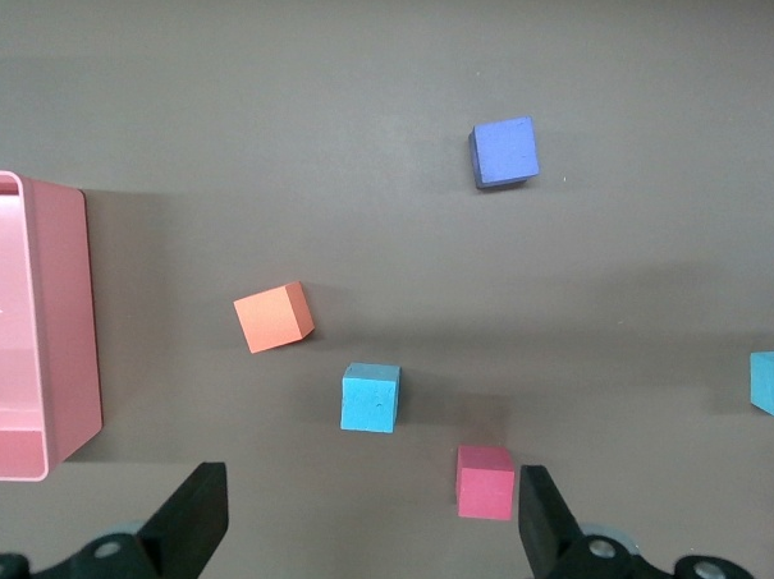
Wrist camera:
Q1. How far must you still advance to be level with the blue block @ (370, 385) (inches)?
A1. 14.4

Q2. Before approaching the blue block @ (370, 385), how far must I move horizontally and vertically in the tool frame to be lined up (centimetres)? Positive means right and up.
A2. -3.0, -7.4

